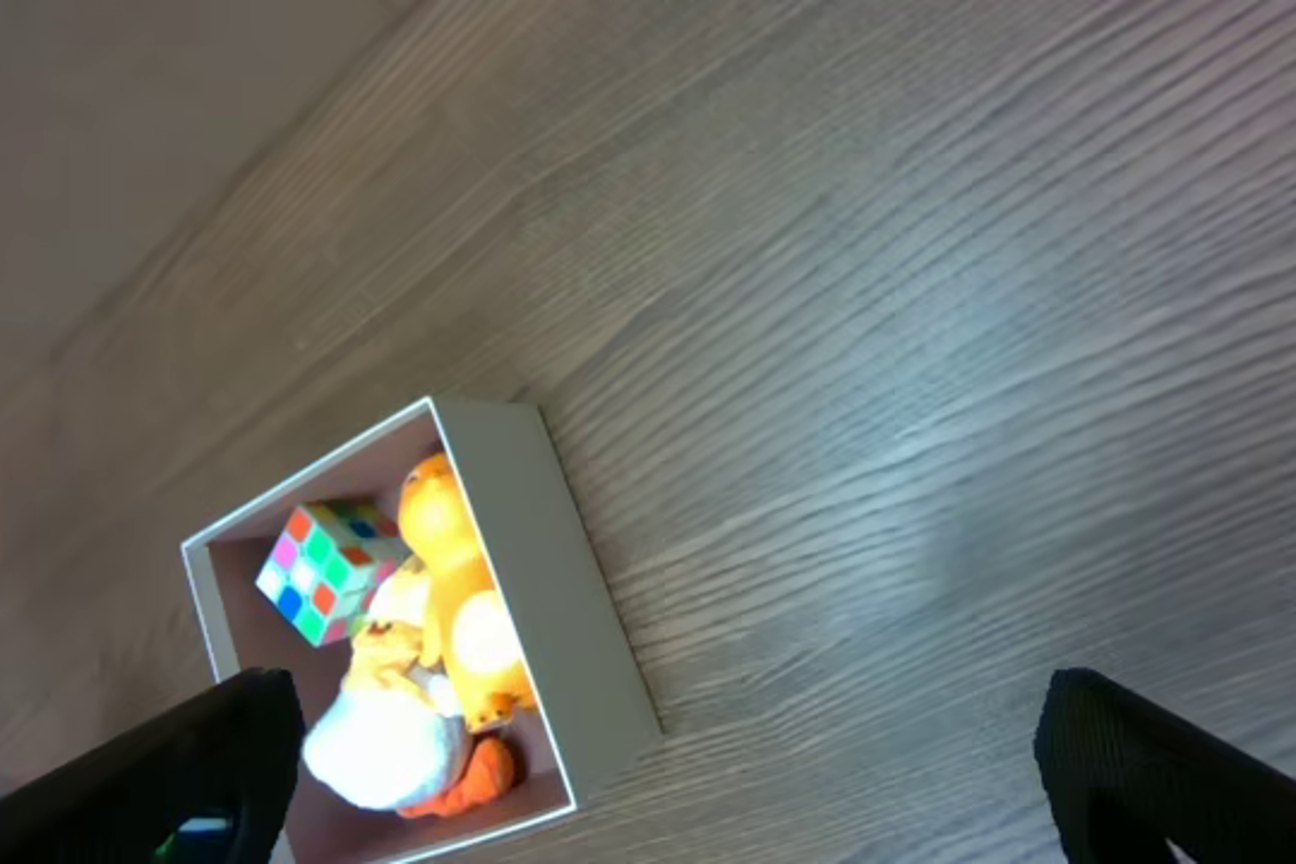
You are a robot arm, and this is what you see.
The cube @ [342, 550] — how wide is it in reality in millimeters? No need to be exact.
Answer: The cube @ [342, 550]: about 77 mm.
Tell me the distance between the orange toy animal @ [469, 627] and the cube @ [342, 550]. In millimeters, please. No need to be exact.
Answer: I get 103 mm.
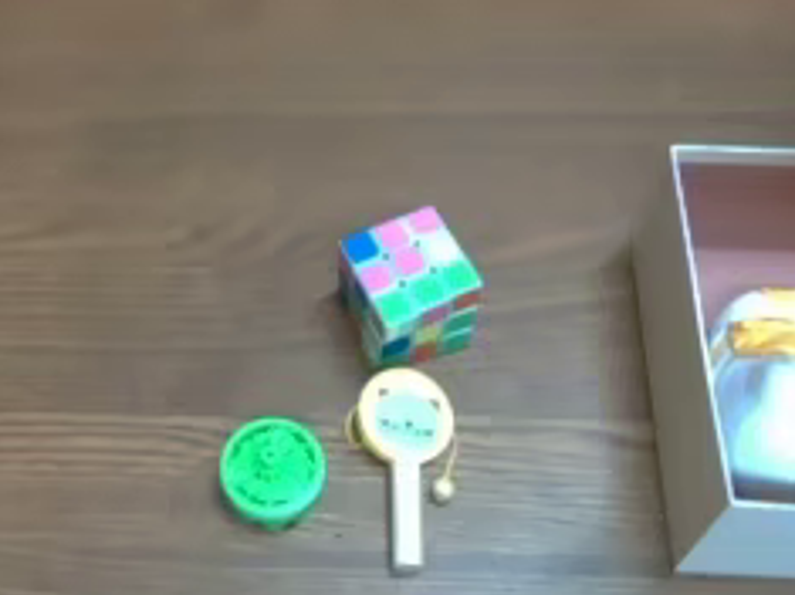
The pastel puzzle cube — how wide is it in reality in millimeters? No need to be exact.
Answer: The pastel puzzle cube: about 65 mm.
Tell me the distance between the pastel puzzle cube @ [414, 289] and the green round toy @ [268, 458]. In millimeters, please. No need to be exact.
Answer: I get 111 mm.
